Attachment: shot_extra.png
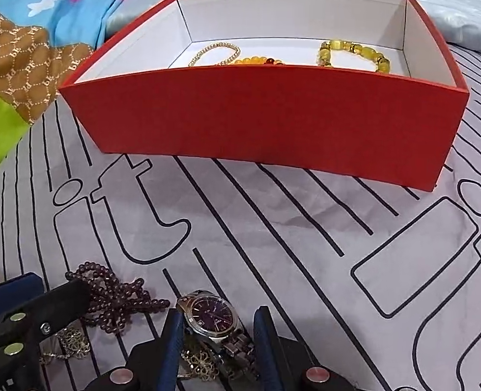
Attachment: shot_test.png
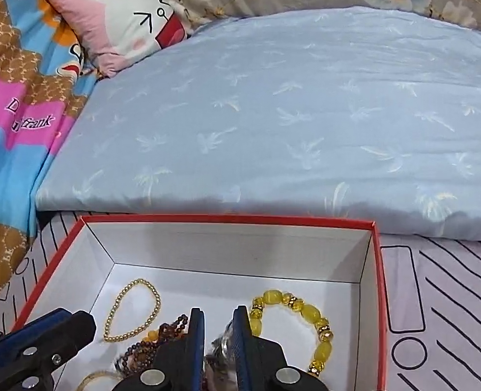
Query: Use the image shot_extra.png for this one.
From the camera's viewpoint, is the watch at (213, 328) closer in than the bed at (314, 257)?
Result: yep
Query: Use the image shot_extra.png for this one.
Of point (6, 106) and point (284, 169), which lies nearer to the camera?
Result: point (284, 169)
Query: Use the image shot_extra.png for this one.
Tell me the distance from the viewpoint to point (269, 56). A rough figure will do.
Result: 0.26m
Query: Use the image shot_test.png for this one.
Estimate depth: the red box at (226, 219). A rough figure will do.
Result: 0.20m
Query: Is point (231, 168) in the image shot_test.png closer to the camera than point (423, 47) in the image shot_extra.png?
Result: nope
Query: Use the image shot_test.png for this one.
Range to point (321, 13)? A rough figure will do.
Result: 0.76m
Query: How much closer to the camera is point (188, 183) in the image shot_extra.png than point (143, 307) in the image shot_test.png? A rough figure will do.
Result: 0.05m
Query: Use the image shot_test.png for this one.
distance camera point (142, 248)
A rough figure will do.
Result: 0.24m
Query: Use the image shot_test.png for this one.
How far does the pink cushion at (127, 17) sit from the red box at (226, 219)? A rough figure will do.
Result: 0.75m
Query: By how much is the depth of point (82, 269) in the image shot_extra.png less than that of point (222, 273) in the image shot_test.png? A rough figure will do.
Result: 0.09m
